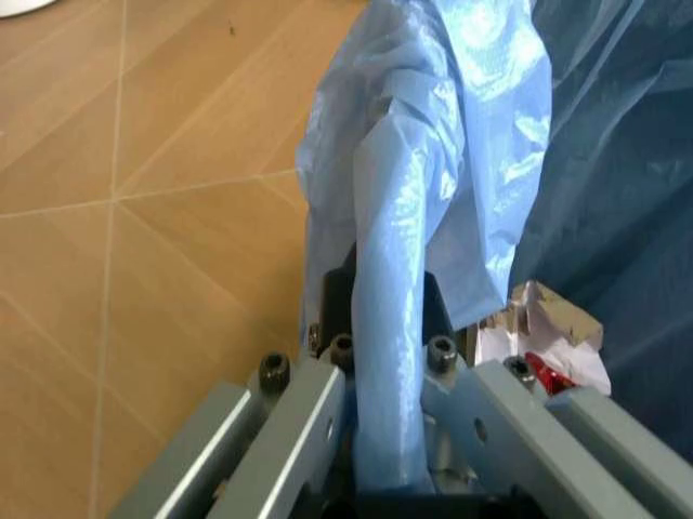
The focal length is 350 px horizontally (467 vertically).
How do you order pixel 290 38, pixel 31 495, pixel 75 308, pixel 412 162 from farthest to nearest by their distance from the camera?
pixel 290 38, pixel 75 308, pixel 31 495, pixel 412 162

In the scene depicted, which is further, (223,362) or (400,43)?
(223,362)

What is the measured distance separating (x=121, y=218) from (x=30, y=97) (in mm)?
247

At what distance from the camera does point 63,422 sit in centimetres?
38.5

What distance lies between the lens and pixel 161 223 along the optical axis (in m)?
0.495

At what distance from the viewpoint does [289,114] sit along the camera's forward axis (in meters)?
0.605

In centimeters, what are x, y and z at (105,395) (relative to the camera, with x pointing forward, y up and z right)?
(40.1, -11.3, -27.5)

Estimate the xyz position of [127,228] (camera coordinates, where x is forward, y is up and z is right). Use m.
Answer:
(0.485, 0.036, -0.302)

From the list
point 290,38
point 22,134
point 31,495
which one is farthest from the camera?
point 290,38

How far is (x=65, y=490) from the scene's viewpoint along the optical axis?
0.362 meters

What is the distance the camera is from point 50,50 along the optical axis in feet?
1.964

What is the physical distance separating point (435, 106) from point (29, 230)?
0.580 metres

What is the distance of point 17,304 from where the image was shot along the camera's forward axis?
428 millimetres

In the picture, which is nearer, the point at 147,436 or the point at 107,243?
the point at 147,436

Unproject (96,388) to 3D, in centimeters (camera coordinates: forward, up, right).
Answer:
(40.3, -10.8, -28.6)

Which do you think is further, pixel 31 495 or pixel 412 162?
pixel 31 495

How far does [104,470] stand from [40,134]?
40.5 cm

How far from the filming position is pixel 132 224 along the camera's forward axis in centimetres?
48.9

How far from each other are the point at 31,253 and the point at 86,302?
0.097 m

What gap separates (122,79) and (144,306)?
334 mm

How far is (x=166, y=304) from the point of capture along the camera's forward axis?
0.450 metres

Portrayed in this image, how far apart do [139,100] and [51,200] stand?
17.8cm

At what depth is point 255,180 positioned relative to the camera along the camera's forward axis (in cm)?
54.2
